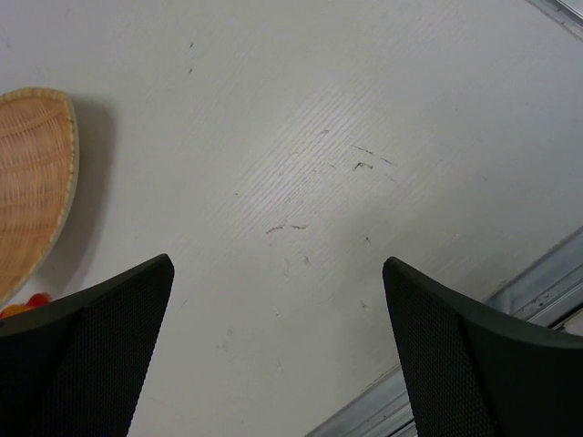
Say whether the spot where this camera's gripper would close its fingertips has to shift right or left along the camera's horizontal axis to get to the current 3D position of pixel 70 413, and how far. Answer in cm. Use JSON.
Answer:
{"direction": "left", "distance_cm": 4.6}

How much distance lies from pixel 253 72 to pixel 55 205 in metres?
0.251

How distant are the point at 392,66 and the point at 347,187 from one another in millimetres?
91

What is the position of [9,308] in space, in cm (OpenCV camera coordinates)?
(-33.1, 9.9, 41.3)

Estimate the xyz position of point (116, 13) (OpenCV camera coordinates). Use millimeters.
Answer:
(-168, -202, 337)

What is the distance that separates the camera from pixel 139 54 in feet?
1.084

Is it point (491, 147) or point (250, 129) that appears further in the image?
point (250, 129)

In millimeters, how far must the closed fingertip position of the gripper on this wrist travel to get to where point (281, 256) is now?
143

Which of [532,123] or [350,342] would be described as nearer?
[532,123]

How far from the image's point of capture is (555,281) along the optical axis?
0.226m

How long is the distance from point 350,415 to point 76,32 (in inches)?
17.42

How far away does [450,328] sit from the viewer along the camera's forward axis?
8.8 centimetres

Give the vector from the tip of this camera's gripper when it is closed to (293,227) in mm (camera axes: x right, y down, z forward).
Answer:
(8, -14, 137)

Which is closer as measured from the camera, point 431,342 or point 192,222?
point 431,342

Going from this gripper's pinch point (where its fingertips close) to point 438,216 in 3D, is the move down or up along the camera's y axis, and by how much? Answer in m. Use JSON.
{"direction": "up", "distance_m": 0.022}

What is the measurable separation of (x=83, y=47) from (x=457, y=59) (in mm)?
349

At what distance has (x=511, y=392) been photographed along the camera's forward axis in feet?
0.209

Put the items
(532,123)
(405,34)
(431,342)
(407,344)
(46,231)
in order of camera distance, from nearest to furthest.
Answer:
(431,342) < (407,344) < (532,123) < (405,34) < (46,231)

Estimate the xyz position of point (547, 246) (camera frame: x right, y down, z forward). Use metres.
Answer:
(0.163, 0.014, 0.225)

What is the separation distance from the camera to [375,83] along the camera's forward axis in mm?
256

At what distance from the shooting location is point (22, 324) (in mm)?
78

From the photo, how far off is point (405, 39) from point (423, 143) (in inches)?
2.90

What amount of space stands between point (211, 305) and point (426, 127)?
22.9 centimetres

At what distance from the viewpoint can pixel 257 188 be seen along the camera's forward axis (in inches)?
11.64

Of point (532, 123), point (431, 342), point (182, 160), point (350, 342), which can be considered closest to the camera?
point (431, 342)

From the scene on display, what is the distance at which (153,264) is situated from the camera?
0.133m

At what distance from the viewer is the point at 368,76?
0.258 metres
